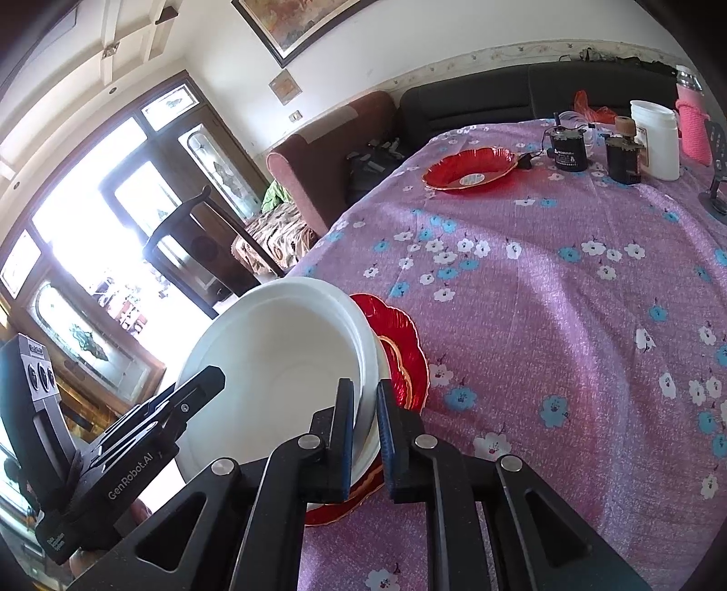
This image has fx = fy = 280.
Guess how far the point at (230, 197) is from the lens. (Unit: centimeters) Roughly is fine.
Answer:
284 centimeters
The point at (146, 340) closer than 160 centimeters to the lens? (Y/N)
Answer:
N
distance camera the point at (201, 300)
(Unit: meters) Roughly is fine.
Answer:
0.84 meters
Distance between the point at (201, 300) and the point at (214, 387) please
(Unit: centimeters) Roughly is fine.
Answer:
82 centimeters
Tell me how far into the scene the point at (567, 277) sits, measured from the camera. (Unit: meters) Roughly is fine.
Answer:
0.19 meters
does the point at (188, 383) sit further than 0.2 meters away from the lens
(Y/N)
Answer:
N
